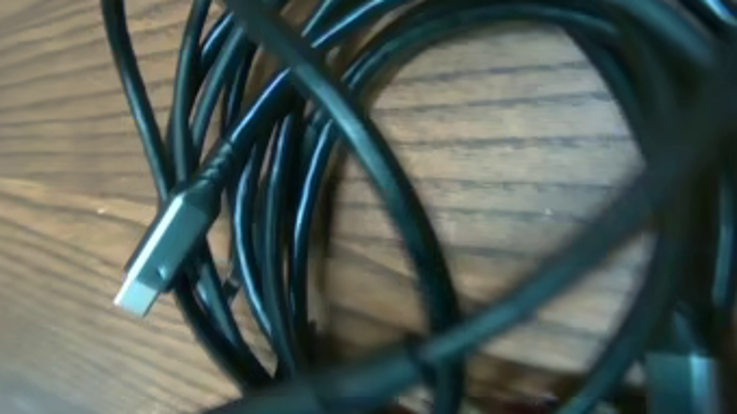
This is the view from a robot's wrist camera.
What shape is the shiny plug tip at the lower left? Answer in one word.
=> Rectangular
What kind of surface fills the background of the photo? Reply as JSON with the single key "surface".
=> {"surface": "wood"}
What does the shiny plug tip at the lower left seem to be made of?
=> Silvery metal
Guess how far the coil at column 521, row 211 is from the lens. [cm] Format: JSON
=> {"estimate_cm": 14.8}
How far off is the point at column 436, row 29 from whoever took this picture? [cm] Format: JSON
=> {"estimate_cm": 14.7}
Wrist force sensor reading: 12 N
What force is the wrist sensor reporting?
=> The wrist sensor is reporting a force of 12 N.
